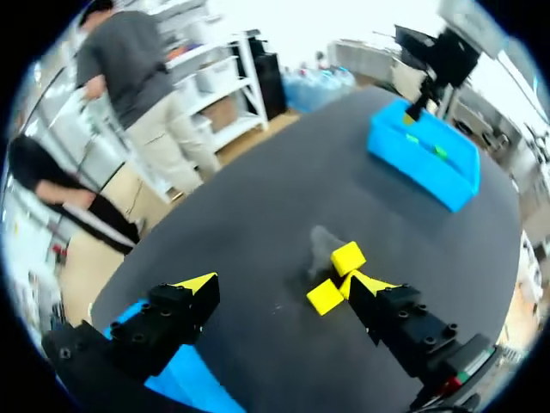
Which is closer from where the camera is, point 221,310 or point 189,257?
point 221,310

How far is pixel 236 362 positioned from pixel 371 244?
0.807 ft

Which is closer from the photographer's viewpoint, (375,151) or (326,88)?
(375,151)

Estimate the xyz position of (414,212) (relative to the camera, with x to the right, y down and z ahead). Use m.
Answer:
(0.214, 0.004, 0.240)

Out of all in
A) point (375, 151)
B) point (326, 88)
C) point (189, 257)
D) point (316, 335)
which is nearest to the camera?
point (316, 335)

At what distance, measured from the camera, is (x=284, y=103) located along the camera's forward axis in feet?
5.176

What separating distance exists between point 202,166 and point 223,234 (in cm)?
95.3

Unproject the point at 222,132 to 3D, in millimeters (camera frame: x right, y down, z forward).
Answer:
(-530, -670, 1402)

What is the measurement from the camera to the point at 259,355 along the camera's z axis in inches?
6.84

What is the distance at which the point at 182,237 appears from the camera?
0.923ft

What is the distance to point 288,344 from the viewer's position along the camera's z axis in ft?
0.587

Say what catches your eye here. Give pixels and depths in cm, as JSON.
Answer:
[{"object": "yellow cubes", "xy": [327, 298], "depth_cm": 17.7}]

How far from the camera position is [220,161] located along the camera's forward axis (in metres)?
1.424

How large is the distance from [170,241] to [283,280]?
216 mm

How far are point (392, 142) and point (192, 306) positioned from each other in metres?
0.337

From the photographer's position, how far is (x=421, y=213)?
0.775 feet

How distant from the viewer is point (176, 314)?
5.7 centimetres

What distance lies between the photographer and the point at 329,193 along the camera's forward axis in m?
0.283
